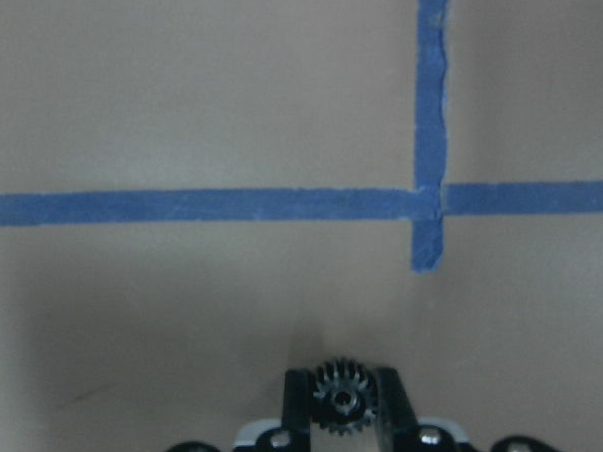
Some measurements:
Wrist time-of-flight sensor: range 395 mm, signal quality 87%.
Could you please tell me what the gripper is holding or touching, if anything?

It is holding a small dark gear between its black fingers.

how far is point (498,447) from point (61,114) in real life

Looks like 14.9 centimeters.

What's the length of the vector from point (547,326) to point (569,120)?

Just about 6.5 centimeters.

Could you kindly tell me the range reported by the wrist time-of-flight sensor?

395 mm

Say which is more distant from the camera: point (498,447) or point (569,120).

The farther one is point (569,120).

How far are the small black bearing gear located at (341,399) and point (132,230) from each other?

8.3 centimeters or so.

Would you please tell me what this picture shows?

A gripper holds a small dark gear above a plain beige-grey surface marked with crossing strips of blue tape.

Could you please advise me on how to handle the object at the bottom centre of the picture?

Keep a steady, gentle grip on the gear so that its teeth aren't damaged and it doesn't slip.

